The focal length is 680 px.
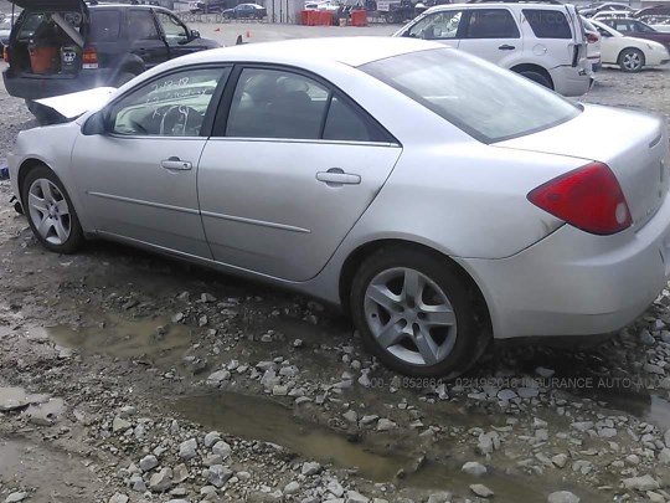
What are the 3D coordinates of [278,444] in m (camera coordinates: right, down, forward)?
(-0.24, 0.83, 2.98)

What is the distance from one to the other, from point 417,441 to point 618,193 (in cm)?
136

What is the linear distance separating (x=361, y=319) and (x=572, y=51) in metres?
9.16

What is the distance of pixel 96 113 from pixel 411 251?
2629 millimetres

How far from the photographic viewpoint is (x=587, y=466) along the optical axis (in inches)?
107

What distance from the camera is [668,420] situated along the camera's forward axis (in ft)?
9.81

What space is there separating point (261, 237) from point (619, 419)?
197 centimetres

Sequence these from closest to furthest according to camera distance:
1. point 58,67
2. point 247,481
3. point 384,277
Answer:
point 247,481 < point 384,277 < point 58,67

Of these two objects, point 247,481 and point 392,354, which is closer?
point 247,481

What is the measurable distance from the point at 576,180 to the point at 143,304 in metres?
2.75

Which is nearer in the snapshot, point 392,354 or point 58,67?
point 392,354

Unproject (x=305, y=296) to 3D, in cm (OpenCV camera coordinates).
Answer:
(-16, 24, 375)

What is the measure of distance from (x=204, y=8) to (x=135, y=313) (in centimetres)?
5674

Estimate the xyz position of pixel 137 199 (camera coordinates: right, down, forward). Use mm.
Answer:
(-1227, -324, 4270)

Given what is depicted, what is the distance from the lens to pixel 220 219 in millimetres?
3836

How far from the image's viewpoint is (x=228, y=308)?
13.8 feet

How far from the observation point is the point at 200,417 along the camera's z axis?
10.5 feet

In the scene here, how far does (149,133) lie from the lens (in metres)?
4.28

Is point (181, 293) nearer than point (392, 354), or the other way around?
point (392, 354)

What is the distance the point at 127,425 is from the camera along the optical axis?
3.13 m

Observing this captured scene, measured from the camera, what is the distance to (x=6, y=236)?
5.60 meters

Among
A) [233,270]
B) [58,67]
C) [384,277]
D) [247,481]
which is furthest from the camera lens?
[58,67]

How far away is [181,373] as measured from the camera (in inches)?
140
